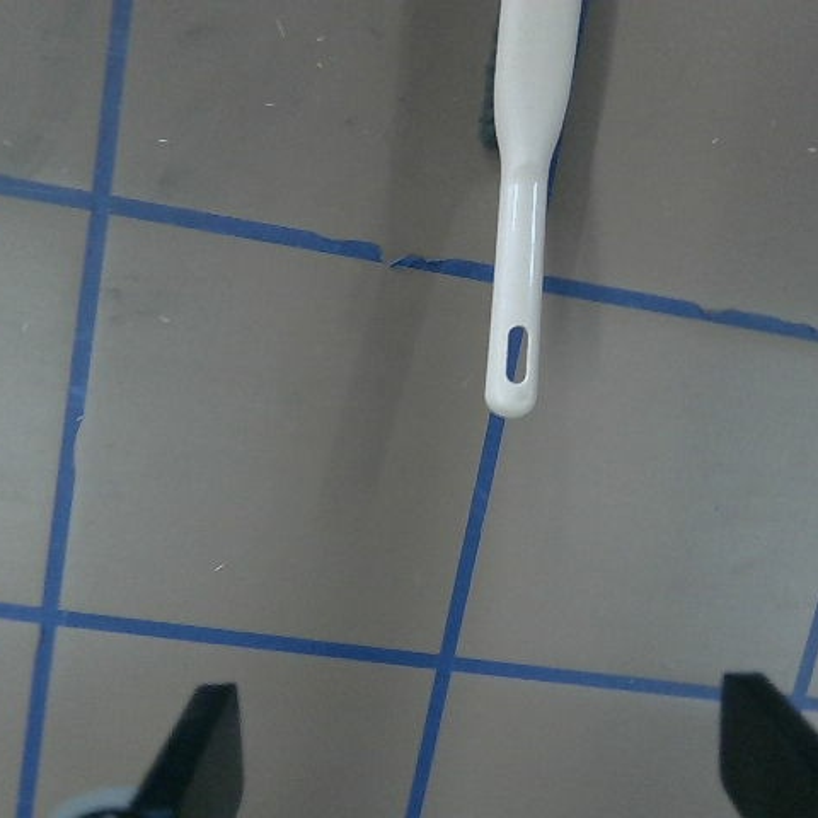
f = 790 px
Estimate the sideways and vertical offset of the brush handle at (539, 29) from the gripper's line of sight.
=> 4.5 cm to the right; 21.7 cm up
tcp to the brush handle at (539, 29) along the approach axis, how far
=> roughly 24.1 cm
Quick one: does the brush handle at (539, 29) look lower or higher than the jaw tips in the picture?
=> higher
